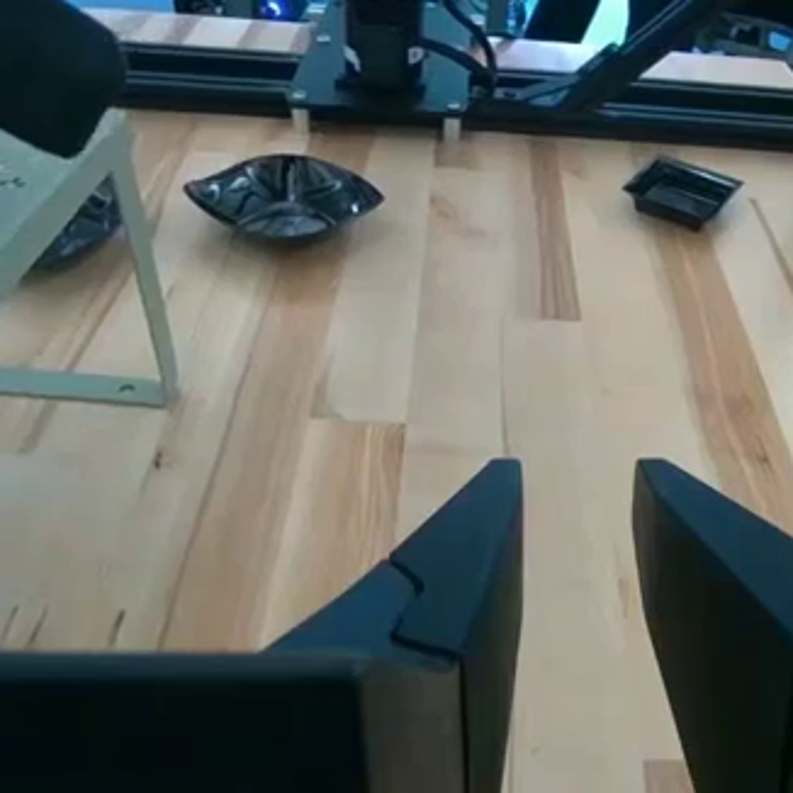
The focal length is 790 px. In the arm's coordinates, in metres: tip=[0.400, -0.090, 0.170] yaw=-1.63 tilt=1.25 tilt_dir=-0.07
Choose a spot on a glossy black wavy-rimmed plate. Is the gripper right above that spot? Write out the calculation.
Glossy black wavy-rimmed plate: pixel (288, 198)
Going straight down, the gripper lands: below the picture
Gap right in the picture ≈ -0.136 m
Gap up in the picture ≈ 0.342 m
Picture right, in the arm's axes = (cos(yaw), sin(yaw)) = (cos(-1.63), sin(-1.63)) = (-0.059, -0.998)
Picture up, in the arm's axes = (-sin(yaw), cos(yaw)) = (0.998, -0.059)
Move = gap right * picture right + gap up * picture up = -0.136 * (-0.059, -0.998) + 0.342 * (0.998, -0.059) = (0.349, 0.116) m
New position = tip + move = (0.400, -0.090) + (0.349, 0.116) = (0.749, 0.026) m
Length of the move = sqrt(0.349^2 + 0.116^2) = 0.368 m
Lined up (within 0.02 m)? 0.368 >= 0.02, so no
